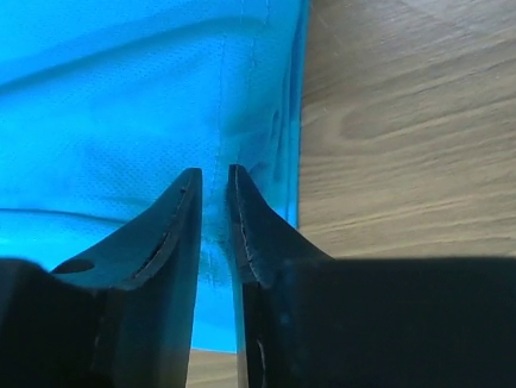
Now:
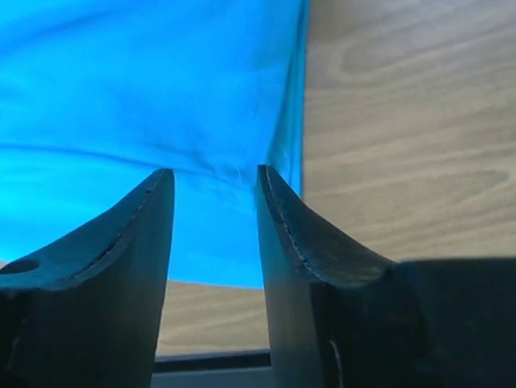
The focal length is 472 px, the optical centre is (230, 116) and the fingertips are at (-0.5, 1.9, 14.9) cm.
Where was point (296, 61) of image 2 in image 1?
[291, 127]
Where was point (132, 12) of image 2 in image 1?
[103, 72]
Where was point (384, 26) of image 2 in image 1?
[389, 92]
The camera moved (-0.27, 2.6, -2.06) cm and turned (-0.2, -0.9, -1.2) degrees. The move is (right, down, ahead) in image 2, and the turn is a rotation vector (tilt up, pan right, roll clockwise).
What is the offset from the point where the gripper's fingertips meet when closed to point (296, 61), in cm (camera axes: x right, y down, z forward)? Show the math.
Match in image 1: (291, 127)
Lens distortion: small
With the camera's turn undone = (291, 127) rotated by (0.2, 0.9, 1.2) degrees = (298, 127)
Disparity in y = 127 - 61 = 66 px
Pixels from centre = 127 - 116 = 11 px
Depth = (focal length · move down - pixels from centre · move ahead) / disparity = (472 · 2.6 - 11 · (-2.06)) / 66 = (1227.2 - (-22.66)) / 66 = 1249.86 / 66 = 18.9 cm
Right of the camera = (x - centre x) · depth / focal length = (296 - 230) · 18.9 / 472 = 2.6 cm
Down from the camera = (y - centre y) · depth / focal length = (61 - 116) · 18.9 / 472 = -2.2 cm
Offset = (right, down, depth) - fingertips = (2.6, -2.2, 18.9) - (-0.5, 1.9, 14.9) = (3.1, -4.1, 4.0) cm
Between the fingers? no
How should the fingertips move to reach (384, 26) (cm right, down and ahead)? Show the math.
Match in image 1: (389, 92)
Lens distortion: small
With the camera's turn undone = (389, 92) rotated by (0.2, 0.9, 1.2) degrees = (398, 94)
Disparity in y = 94 - 26 = 68 px
Pixels from centre = 94 - 116 = -22 px
Depth = (focal length · move down - pixels from centre · move ahead) / disparity = (472 · 2.6 - (-22) · (-2.06)) / 68 = (1227.2 - 45.32) / 68 = 1181.88 / 68 = 17.4 cm
Right of the camera = (x - centre x) · depth / focal length = (384 - 230) · 17.4 / 472 = 5.7 cm
Down from the camera = (y - centre y) · depth / focal length = (26 - 116) · 17.4 / 472 = -3.3 cm
Offset = (right, down, depth) - fingertips = (5.7, -3.3, 17.4) - (-0.5, 1.9, 14.9) = (6.2, -5.2, 2.5) cm
Between the fingers? no
